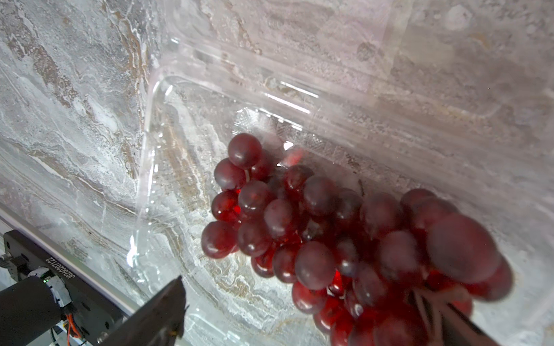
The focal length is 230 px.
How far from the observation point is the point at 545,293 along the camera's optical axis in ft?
0.372

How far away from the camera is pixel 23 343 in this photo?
10.54 inches

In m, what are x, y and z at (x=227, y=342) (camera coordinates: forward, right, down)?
(0.222, -0.045, 0.147)

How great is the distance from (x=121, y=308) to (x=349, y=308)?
0.940 ft

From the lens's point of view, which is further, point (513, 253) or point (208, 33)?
point (208, 33)

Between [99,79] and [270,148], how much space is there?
0.537 feet

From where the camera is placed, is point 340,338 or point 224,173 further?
point 224,173

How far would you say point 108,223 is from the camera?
0.246 meters

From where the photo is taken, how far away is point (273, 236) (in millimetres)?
114

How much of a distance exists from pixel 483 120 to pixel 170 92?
19.7 centimetres

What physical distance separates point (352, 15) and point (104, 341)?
6.27 inches

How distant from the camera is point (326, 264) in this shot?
95 mm

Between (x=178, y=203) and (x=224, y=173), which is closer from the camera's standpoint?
(x=224, y=173)

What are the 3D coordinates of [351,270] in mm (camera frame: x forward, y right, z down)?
(99, 33, 40)

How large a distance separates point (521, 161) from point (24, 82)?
40.3 centimetres

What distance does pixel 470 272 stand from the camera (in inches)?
2.55

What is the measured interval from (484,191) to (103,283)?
0.365m

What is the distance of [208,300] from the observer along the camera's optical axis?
8.59 inches

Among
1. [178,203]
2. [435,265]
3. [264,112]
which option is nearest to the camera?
[435,265]

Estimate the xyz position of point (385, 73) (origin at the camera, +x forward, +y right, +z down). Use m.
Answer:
(0.116, 0.059, -0.050)

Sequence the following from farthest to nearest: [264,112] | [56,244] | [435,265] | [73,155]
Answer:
[56,244] > [73,155] > [264,112] > [435,265]

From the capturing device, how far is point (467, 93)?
4.11 inches

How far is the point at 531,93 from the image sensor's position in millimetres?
95
